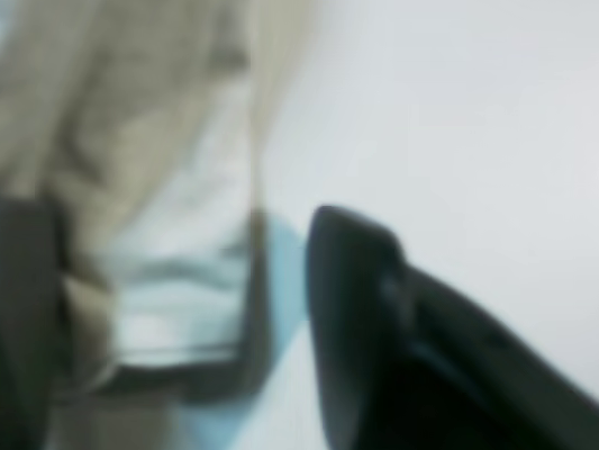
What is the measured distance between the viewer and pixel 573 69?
0.12m

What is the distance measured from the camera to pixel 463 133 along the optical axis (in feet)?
0.40

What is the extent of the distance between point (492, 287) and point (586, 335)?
0.02m

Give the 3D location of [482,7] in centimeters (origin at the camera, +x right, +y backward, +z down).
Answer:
(3.1, -12.1, -3.8)

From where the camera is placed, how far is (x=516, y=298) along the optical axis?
0.12 meters

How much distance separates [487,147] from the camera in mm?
122

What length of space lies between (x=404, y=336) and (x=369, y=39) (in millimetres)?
59

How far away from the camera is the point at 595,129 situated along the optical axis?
0.13 meters

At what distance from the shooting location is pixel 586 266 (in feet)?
0.41

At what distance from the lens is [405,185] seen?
11.9 centimetres

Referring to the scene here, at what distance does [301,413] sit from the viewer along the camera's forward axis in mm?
116

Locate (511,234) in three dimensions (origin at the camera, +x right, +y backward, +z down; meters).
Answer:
(0.038, -0.123, 0.002)

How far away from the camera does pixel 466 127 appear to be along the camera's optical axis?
0.398ft

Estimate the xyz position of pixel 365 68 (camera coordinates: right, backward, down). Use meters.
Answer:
(0.011, -0.117, -0.027)
